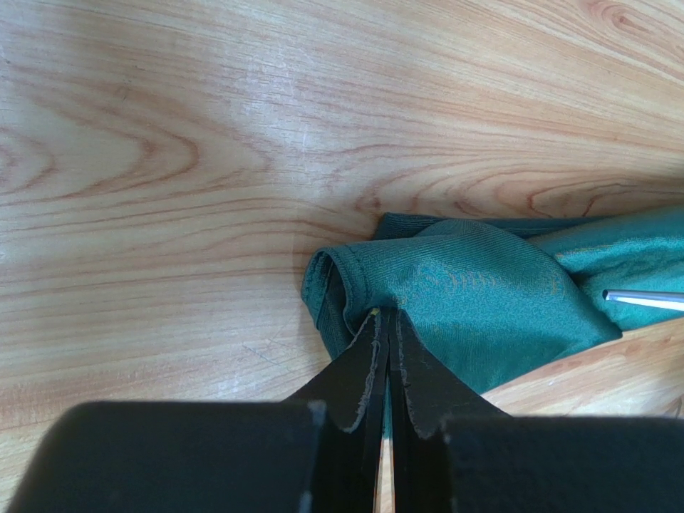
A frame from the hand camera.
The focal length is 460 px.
Q: Find the real distance, not the image one, between pixel column 244, row 396 and the case at pixel column 485, row 305. Use centimeters. Just the number.
A: 9.0
Q: Need depth of the case at pixel column 485, row 305 from the camera. Use centimeters. Just the number.
A: 15.3
Q: How far is pixel column 244, row 396 from me, looking through this camera? Use centimeters. Just the number.
A: 16.7
Q: Depth difference? pixel column 616, row 373 vs. pixel column 615, row 149. Use centimeters. Just the number.
A: 13.4
Q: Measure how far pixel column 616, row 373 and pixel column 615, row 149 are from each other. Use centimeters. Just the number.
A: 20.7
Q: Which is more close to camera, pixel column 676, row 155 or pixel column 101, row 139?
A: pixel column 101, row 139
